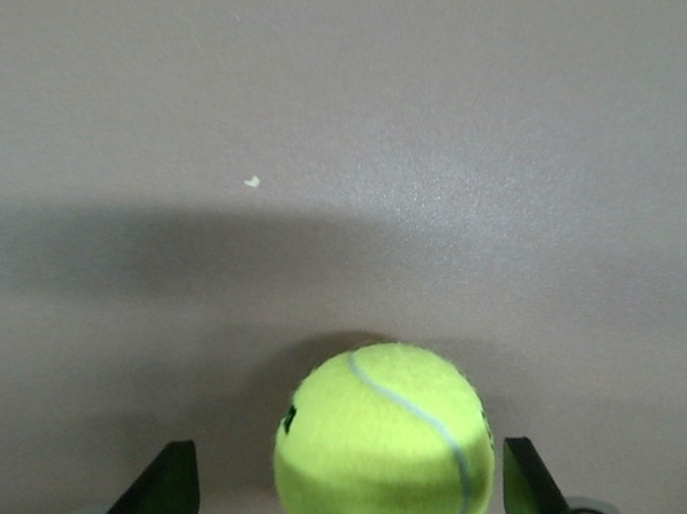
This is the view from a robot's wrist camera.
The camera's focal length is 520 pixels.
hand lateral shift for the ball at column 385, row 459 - Right 1.1 centimetres
